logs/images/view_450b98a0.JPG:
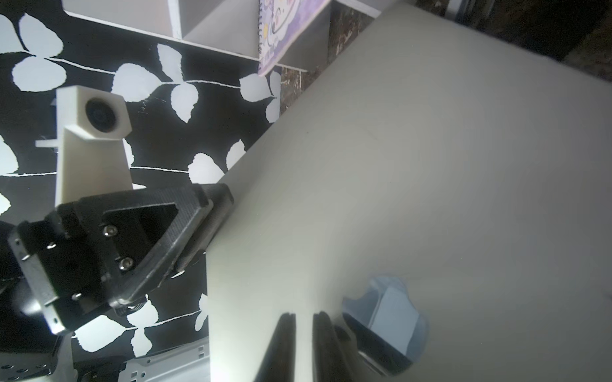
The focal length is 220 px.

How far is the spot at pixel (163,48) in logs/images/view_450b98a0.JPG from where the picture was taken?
21.1 inches

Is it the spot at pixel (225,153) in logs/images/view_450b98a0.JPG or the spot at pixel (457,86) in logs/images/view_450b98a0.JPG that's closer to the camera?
the spot at pixel (457,86) in logs/images/view_450b98a0.JPG

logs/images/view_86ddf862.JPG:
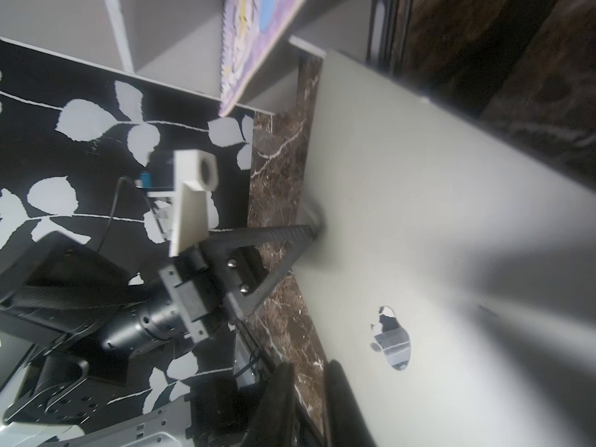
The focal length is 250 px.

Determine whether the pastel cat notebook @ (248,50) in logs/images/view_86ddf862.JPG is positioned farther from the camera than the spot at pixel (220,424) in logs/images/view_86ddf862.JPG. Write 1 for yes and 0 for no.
0

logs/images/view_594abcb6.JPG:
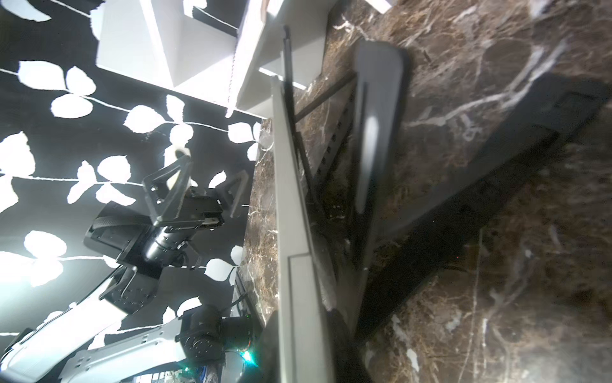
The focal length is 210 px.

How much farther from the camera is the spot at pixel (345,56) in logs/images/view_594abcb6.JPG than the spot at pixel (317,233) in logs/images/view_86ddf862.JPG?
3.8 inches

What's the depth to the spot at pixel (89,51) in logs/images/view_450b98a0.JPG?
18.8 inches

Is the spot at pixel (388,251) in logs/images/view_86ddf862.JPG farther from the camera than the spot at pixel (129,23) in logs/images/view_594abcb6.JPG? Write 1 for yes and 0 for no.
0

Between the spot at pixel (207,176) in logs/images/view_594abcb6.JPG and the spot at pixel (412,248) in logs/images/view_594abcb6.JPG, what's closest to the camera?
the spot at pixel (412,248) in logs/images/view_594abcb6.JPG

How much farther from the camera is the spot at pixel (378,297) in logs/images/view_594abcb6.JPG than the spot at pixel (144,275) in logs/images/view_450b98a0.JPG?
2.6 inches

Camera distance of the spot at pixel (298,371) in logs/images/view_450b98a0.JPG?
4.0 inches

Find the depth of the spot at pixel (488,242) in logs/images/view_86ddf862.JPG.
3.3 inches

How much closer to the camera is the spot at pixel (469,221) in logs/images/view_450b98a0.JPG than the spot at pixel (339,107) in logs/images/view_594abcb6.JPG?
8.8 inches

